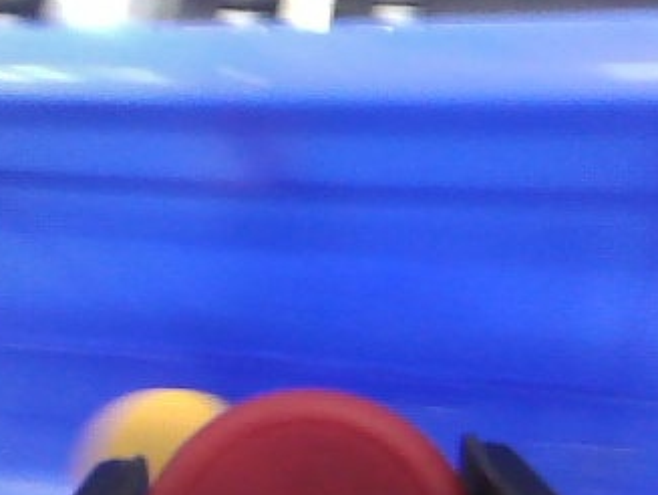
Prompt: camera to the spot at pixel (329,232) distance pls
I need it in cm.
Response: Looks like 18.3cm.

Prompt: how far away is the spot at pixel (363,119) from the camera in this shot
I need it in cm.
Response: Somewhere near 14.4cm.

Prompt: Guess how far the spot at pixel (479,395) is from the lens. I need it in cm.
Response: The camera is 26.5cm from the spot at pixel (479,395).

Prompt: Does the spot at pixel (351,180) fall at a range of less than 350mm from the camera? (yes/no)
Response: yes

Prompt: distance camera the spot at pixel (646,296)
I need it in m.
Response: Around 0.191m.

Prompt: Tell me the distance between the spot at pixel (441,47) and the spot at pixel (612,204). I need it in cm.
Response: Around 4.3cm, point to point.

